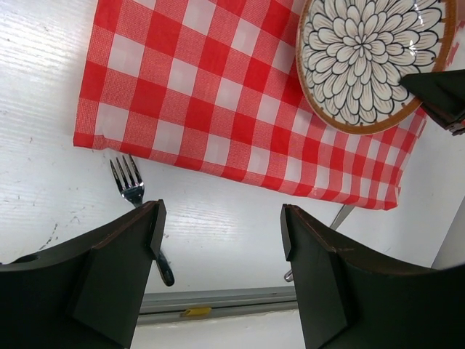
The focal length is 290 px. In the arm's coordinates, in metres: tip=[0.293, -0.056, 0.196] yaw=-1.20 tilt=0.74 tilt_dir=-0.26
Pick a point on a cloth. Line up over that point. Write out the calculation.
Cloth: at (191, 86)
Spot straight below the gripper: (151, 149)
Offset right in the image ≈ 0.048 m
Offset up in the image ≈ 0.061 m
Image right, in the arm's axes = (cos(yaw), sin(yaw)) = (cos(-1.20), sin(-1.20)) = (0.362, -0.932)
Image up, in the arm's axes = (-sin(yaw), cos(yaw)) = (0.932, 0.362)
Move = offset right × image right + offset up × image up = 0.048 × (0.362, -0.932) + 0.061 × (0.932, 0.362) = (0.074, -0.023) m
Target = tip + move = (0.293, -0.056) + (0.074, -0.023) = (0.367, -0.079) m
Length of the move = √(0.074² + (-0.023)²) = 0.077 m
Already lined up (within 0.02 m)? 0.077 ≥ 0.02, so no
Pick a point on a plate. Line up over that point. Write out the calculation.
Plate: at (357, 46)
Spot straight below the gripper: (151, 149)
Offset right in the image ≈ 0.245 m
Offset up in the image ≈ 0.108 m
Image right, in the arm's axes = (cos(yaw), sin(yaw)) = (cos(-1.20), sin(-1.20)) = (0.362, -0.932)
Image up, in the arm's axes = (-sin(yaw), cos(yaw)) = (0.932, 0.362)
Move = offset right × image right + offset up × image up = 0.245 × (0.362, -0.932) + 0.108 × (0.932, 0.362) = (0.189, -0.189) m
Target = tip + move = (0.293, -0.056) + (0.189, -0.189) = (0.482, -0.245) m
Length of the move = √(0.189² + (-0.189)²) = 0.267 m
Already lined up (within 0.02 m)? 0.267 ≥ 0.02, so no
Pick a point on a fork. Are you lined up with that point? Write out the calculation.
Fork: at (131, 192)
Spot straight below the gripper: (151, 149)
Offset right in the image ≈ -0.021 m
Offset up in the image ≈ -0.050 m
Image right, in the arm's axes = (cos(yaw), sin(yaw)) = (cos(-1.20), sin(-1.20)) = (0.362, -0.932)
Image up, in the arm's axes = (-sin(yaw), cos(yaw)) = (0.932, 0.362)
Move = offset right × image right + offset up × image up = -0.021 × (0.362, -0.932) + (-0.050) × (0.932, 0.362) = (-0.054, 0.001) m
Target = tip + move = (0.293, -0.056) + (-0.054, 0.001) = (0.239, -0.055) m
Length of the move = √((-0.054)² + 0.001²) = 0.054 m
Lined up (within 0.02 m)? 0.054 ≥ 0.02, so no
